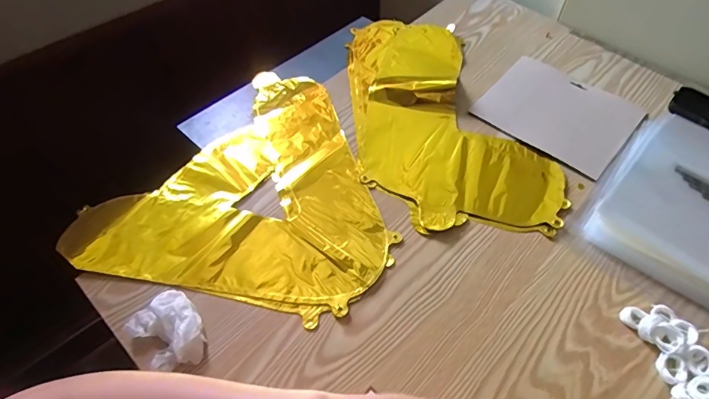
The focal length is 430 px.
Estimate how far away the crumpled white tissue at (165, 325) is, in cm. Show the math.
Endpoints: (152, 298), (198, 364)
True size: about 7.8 cm
Size in the image = sqrt((198 - 152)^2 + (364 - 298)^2) = 80 px
Depth = focal length * true size / size in the image = 430 * 7.8 / 80 = 41.9 cm
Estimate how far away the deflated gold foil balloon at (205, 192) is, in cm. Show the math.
Endpoints: (79, 270), (322, 84)
True size: about 39.0 cm
Size in the image = sqrt((322 - 79)^2 + (270 - 84)^2) = 306 px
Depth = focal length * true size / size in the image = 430 * 39.0 / 306 = 54.8 cm
